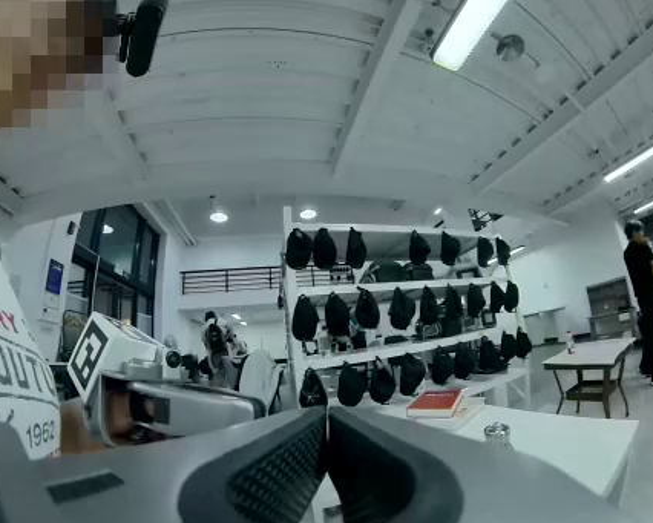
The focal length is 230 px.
<question>Length of the straight line joining the surface at [371, 169] and the surface at [526, 169], in metres? Use a full sentence.</question>
<answer>The direct distance between the surface at [371, 169] and the surface at [526, 169] works out to 2.15 metres.</answer>
<question>I need the actual distance from the surface at [239, 149] to the surface at [362, 100], not the on-screen one. Give it in metres. Use a full sentence.</question>
<answer>From the surface at [239, 149] to the surface at [362, 100] it is 1.14 metres.</answer>
<question>Find the real distance, not the image one, between the surface at [541, 275] and the surface at [393, 355]. Give it in metres. Use a full sentence.</question>
<answer>The Euclidean distance from the surface at [541, 275] to the surface at [393, 355] measures 5.02 metres.</answer>
<question>At what distance from the camera does the surface at [371, 299] appear, in metres? Use a full sentence.</question>
<answer>Seen from the camera, the surface at [371, 299] lies at a depth of 1.31 metres.</answer>
<question>How far into the scene is the surface at [239, 149], counting from the camera, in metres? Use a full sentence.</question>
<answer>The estimated depth of the surface at [239, 149] from the camera is 1.96 metres.</answer>
<question>What's the distance to the surface at [362, 100] from the camera position, in metres? Use a full sentence.</question>
<answer>Looking through the camera, the surface at [362, 100] is about 1.46 metres away.</answer>
